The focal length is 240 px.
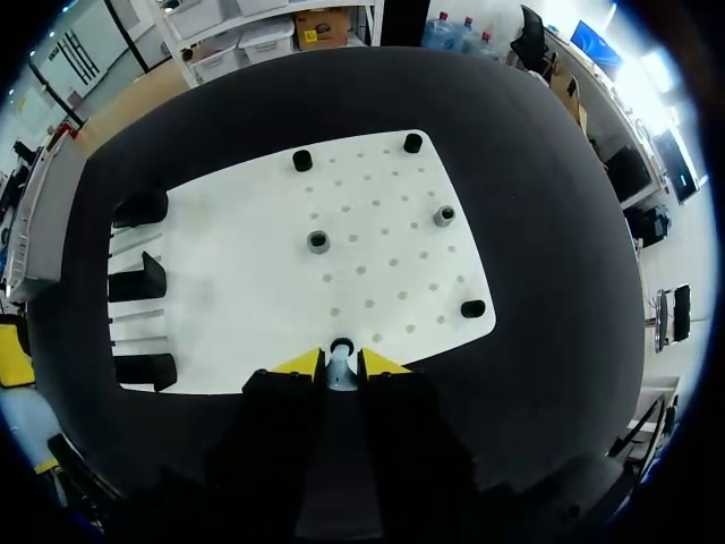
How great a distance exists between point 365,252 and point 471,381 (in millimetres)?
109

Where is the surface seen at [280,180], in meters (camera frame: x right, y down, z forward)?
(-0.046, -0.057, 0.152)

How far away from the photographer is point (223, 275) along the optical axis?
13.6cm

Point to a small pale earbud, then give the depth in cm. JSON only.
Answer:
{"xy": [340, 368], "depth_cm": 10.1}

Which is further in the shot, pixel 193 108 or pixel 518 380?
pixel 193 108

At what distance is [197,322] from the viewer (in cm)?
12.9

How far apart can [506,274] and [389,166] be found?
114mm

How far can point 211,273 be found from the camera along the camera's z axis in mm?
136

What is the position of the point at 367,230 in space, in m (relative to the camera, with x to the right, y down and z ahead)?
(0.012, -0.020, 0.144)

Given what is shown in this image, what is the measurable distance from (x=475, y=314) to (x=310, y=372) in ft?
0.316

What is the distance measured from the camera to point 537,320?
0.444ft

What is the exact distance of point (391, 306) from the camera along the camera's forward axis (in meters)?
0.134

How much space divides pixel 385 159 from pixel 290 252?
9.2 cm

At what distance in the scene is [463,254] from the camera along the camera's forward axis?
0.465 ft

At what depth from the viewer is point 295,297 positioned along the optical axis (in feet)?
0.441

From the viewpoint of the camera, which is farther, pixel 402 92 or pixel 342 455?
pixel 402 92

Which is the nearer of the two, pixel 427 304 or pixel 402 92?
pixel 427 304

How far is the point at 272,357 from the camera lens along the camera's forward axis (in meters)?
0.126
